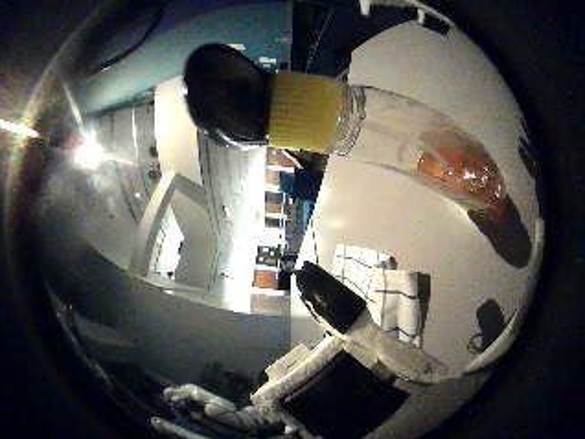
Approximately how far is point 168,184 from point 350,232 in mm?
4597

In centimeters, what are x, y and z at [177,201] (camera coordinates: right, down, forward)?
(-357.1, -56.0, 353.1)

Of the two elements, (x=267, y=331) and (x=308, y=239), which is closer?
(x=308, y=239)

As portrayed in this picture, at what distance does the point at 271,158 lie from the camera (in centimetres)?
557.0

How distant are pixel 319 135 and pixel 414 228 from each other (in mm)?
206

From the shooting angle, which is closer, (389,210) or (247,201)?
(389,210)

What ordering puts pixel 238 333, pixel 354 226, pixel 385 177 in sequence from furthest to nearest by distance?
pixel 238 333 > pixel 354 226 > pixel 385 177

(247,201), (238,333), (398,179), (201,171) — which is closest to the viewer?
(398,179)

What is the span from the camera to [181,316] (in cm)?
156.5

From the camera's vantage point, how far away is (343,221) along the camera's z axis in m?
0.409

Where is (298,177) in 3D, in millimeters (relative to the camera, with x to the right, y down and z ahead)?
(83, -538, 1733)

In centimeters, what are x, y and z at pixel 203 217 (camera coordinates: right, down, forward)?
(-276.8, -4.9, 388.1)

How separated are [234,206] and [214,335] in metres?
4.646

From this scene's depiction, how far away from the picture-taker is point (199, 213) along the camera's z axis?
12.479 ft

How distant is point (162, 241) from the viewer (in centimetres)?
392.3

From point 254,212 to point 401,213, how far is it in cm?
627.0

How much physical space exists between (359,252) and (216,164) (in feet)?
15.232

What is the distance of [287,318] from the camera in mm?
1888

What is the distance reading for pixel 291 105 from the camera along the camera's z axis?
35 mm

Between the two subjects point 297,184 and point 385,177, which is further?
point 297,184

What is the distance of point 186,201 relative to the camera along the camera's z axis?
11.621 ft

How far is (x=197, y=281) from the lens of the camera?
3.793 m

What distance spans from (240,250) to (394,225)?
6294 mm
